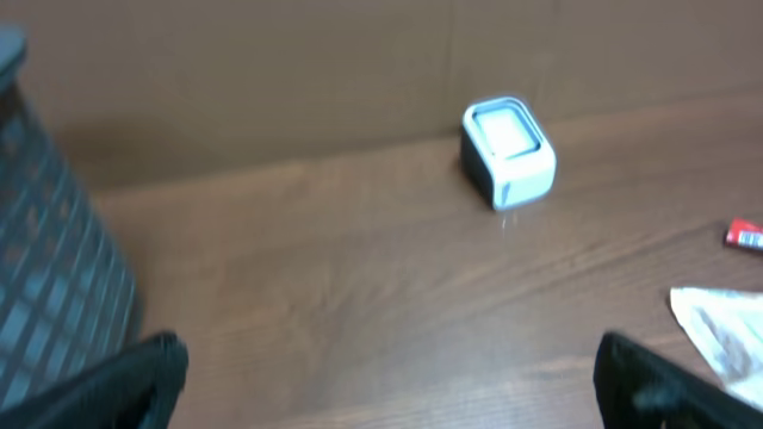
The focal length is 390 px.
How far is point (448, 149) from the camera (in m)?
0.60
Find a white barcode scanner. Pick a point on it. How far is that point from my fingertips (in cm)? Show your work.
Where the fingertips would meet: pixel (379, 352), depth ≈ 9.5 cm
White barcode scanner: pixel (508, 151), depth ≈ 48.6 cm
Ahead = object depth - fingertip depth = 48.6 - 9.5 = 39.1 cm
Right of the fingertips ≈ 15.8 cm
Down from the fingertips ≈ -11.4 cm
Distance = √(ahead² + right² + down²) = √(39.1² + 15.8² + (-11.4)²) = 43.7 cm
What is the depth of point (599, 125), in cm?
62.2
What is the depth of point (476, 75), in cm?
56.8
